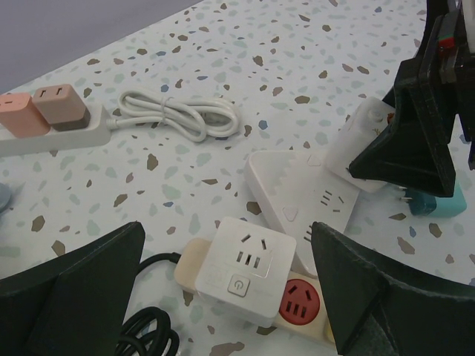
1. Would the plug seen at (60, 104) have to shift to the right or to the left to be centred horizontally in the shot?
Right.
2. The white cube socket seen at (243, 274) is the goal: which vertical direction on screen gets the plug there?
Down.
3. From the viewpoint of the camera, is the white cube socket to the right or left of the plug?
Right.
4. Camera-relative depth: does the plug move closer or farther to get to the white cube socket?
Closer.
